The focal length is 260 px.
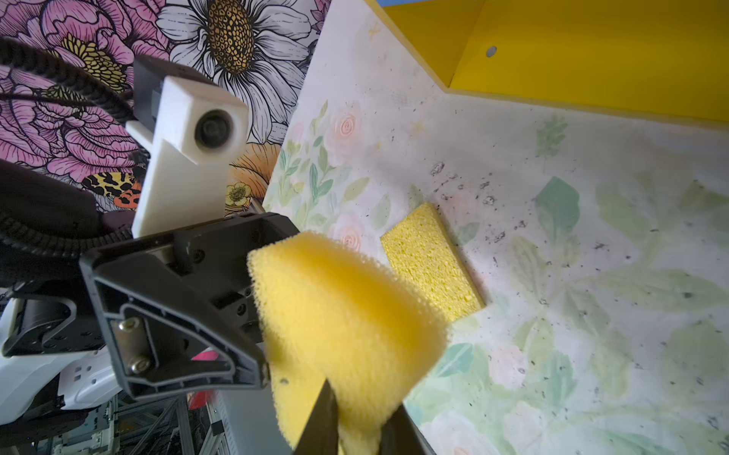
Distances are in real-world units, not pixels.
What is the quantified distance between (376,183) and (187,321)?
0.969 feet

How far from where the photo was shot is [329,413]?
7.2 centimetres

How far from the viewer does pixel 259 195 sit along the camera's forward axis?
0.640 meters

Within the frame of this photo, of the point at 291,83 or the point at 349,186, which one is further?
the point at 291,83

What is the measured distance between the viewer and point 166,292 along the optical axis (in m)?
0.107

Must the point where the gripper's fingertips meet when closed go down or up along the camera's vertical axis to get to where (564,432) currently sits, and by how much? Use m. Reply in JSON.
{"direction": "down", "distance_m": 0.094}

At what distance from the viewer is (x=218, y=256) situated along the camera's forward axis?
154 mm

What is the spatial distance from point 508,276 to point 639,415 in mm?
118

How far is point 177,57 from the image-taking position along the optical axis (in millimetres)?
426

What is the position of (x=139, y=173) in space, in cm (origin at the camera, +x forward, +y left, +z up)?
(47.9, 40.9, 12.0)

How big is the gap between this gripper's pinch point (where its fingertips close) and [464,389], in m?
0.221

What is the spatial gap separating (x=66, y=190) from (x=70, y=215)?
0.71 inches

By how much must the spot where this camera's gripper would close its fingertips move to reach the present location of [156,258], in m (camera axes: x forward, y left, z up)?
(0.026, 0.094, 0.043)

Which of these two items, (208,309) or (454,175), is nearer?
(208,309)

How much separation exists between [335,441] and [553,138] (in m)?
0.273

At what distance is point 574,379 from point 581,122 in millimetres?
197

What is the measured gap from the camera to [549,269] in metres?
0.220

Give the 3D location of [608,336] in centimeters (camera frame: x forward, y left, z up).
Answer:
(19.3, -19.0, -6.7)

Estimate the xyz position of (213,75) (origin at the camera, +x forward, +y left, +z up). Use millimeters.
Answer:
(465, 261, 284)

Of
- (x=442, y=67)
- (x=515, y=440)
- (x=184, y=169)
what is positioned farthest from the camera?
(x=442, y=67)

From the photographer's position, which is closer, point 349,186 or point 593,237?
point 593,237

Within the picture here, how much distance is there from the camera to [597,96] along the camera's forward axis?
198mm

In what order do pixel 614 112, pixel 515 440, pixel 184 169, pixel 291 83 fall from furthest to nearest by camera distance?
1. pixel 291 83
2. pixel 515 440
3. pixel 614 112
4. pixel 184 169

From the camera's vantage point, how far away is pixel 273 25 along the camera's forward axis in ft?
1.564

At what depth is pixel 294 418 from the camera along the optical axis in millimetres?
95

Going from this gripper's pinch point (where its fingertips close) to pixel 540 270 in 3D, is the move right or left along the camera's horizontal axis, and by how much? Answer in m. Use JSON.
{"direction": "right", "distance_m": 0.162}

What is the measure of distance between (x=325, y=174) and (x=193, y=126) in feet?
1.083
